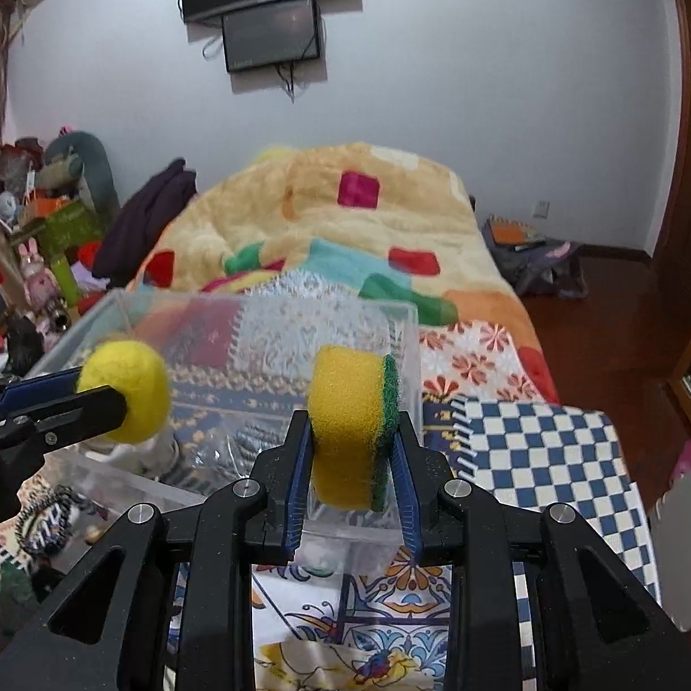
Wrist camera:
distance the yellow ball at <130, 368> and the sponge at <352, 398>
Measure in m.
around 0.094 m
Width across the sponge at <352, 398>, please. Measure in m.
around 0.026 m
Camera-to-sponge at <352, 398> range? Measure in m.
around 0.112 m
